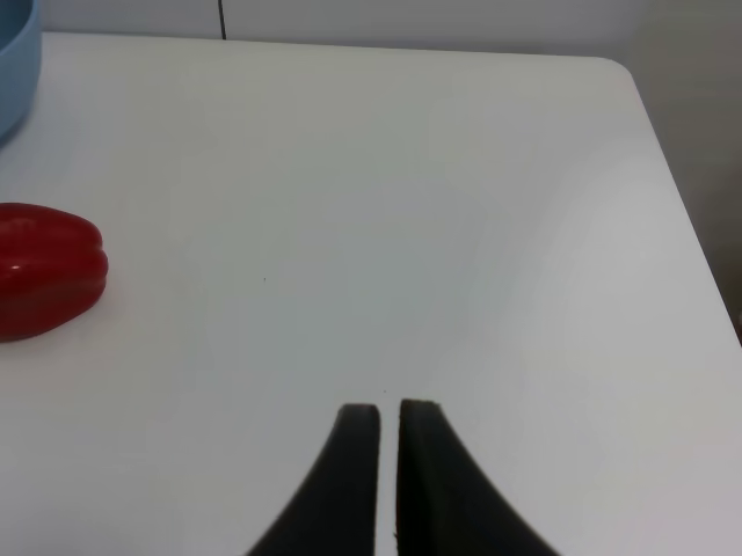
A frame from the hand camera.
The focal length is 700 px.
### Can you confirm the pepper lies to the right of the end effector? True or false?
false

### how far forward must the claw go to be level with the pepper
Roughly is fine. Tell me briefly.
For the fingertips to be even with the pepper, the arm must advance 10 inches.

